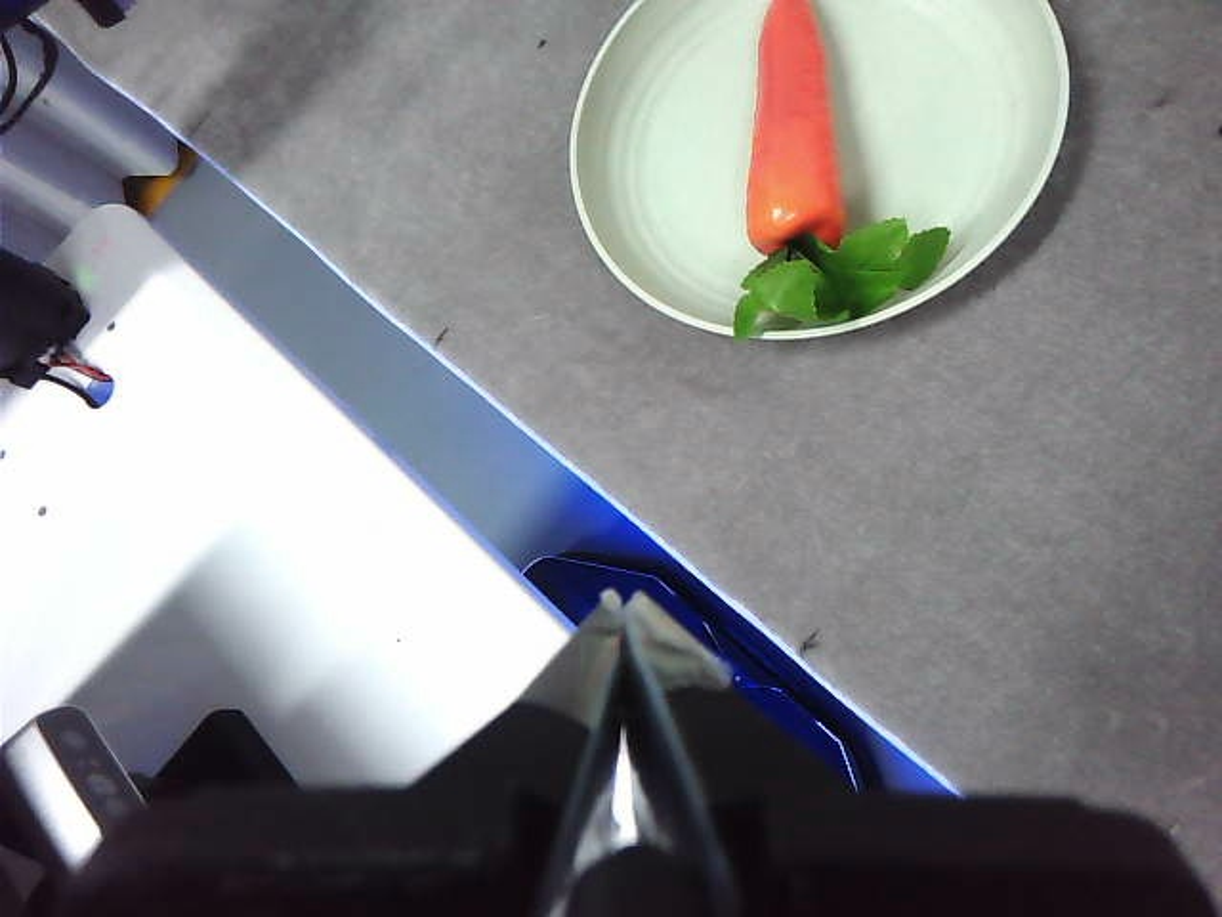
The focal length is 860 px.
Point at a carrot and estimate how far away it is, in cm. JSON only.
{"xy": [795, 199], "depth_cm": 32.6}
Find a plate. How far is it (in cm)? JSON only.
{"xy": [951, 86], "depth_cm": 35.6}
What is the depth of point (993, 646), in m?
0.305
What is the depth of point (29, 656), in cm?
44.2
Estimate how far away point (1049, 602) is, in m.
0.304
